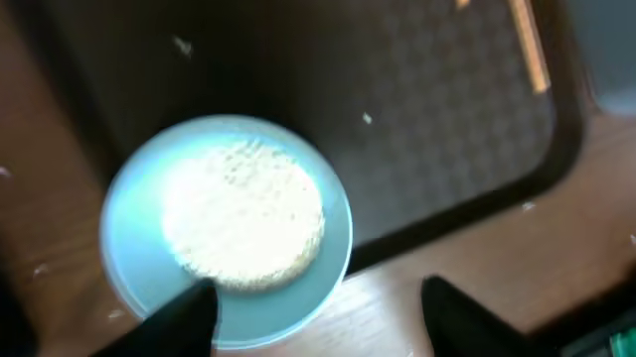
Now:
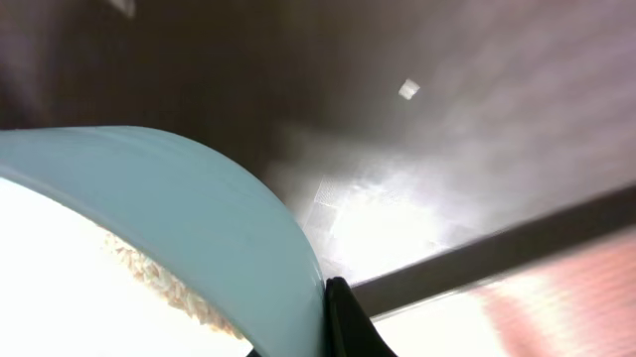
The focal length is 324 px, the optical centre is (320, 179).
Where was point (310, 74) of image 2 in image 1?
[285, 105]
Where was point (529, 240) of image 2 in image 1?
[425, 233]
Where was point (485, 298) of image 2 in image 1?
[397, 278]
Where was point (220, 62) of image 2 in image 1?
[225, 90]
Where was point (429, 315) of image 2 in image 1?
[358, 291]
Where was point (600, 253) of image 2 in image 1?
[470, 245]
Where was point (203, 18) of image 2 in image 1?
[218, 61]
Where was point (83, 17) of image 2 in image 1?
[133, 49]
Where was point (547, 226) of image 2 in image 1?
[436, 223]
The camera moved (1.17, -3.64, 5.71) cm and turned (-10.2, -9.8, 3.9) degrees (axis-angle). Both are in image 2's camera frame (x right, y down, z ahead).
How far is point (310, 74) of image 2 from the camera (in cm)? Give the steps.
Match in image 1: (285, 105)
Lens distortion: small
With the camera's turn undone = (285, 105) rotated by (10.2, 9.8, -3.9) degrees = (333, 42)
Shift in y = 42 - 74 = -32 px
Pixels from centre = 42 - 179 = -137 px
Depth = (focal length * move down - pixels from centre * move ahead) / shift = (324 * (-3.64) - (-137) * 5.71) / (-32) = (-1179.36 - (-782.27)) / (-32) = -397.09 / (-32) = 12.4 cm
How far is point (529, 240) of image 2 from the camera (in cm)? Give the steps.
Match in image 1: (425, 233)
Lens distortion: small
With the camera's turn undone = (425, 233) rotated by (10.2, 9.8, -3.9) degrees = (491, 167)
Shift in y = 167 - 240 = -73 px
Pixels from centre = 167 - 179 = -12 px
Depth = (focal length * move down - pixels from centre * move ahead) / shift = (324 * (-3.64) - (-12) * 5.71) / (-73) = (-1179.36 - (-68.52)) / (-73) = -1110.84 / (-73) = 15.2 cm
